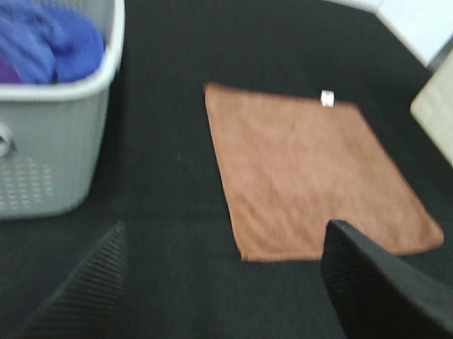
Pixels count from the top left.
Depth aside, aligning with the white bin seen at (51, 123) needs a move of 12.8 cm to the left and 0.1 cm up.
The axial distance from the jaws to the white bin seen at (51, 123) is 15.4 cm.
